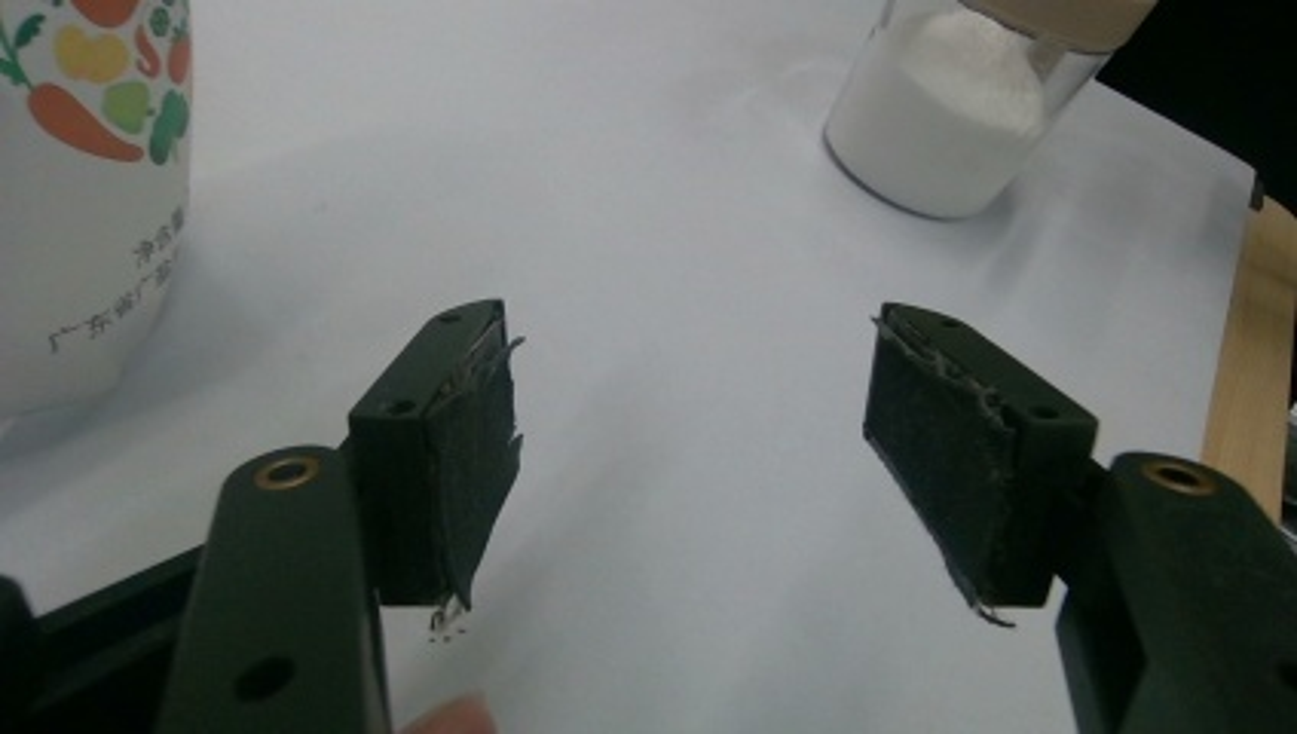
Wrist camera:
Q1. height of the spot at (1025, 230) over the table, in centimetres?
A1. 0.0 centimeters

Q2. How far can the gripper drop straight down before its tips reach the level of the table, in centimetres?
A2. 6.0 centimeters

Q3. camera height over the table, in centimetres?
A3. 13.7 centimeters

